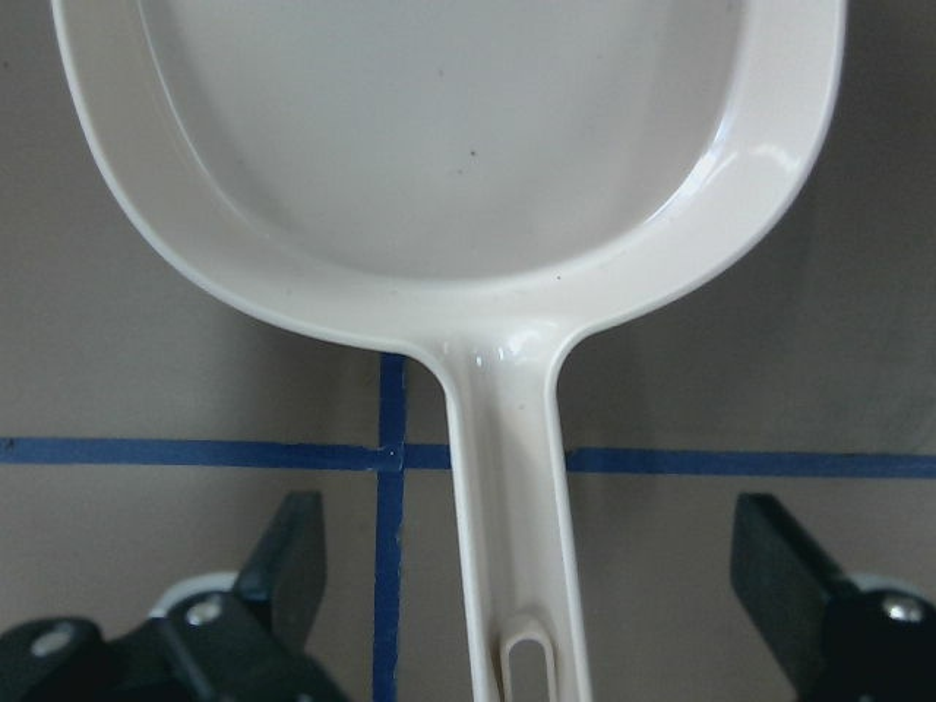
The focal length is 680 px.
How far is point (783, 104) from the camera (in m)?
0.22
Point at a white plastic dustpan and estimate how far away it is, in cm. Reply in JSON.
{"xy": [462, 186], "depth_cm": 24.1}
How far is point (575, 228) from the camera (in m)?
0.24
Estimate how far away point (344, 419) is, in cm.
25.4
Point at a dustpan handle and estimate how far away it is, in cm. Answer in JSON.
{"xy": [508, 467], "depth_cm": 19.3}
